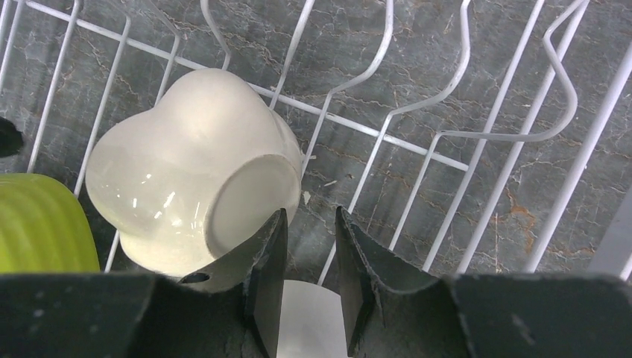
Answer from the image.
How far off is point (250,107) from whoever took this picture?
[A] 12.8 centimeters [B] 23.0 centimeters [C] 41.1 centimeters
Answer: [A]
From point (609,227), how far is point (125,137)?
[A] 25.9 centimeters [B] 121.5 centimeters [C] 56.0 centimeters
Answer: [A]
Measured from the camera, is point (609,227) farther than point (125,137)?
[A] Yes [B] No
Answer: [A]
Tell me the distance from the viewpoint to point (226,92).
[A] 4.1 centimeters [B] 2.4 centimeters [C] 12.3 centimeters [D] 7.1 centimeters
Answer: [C]
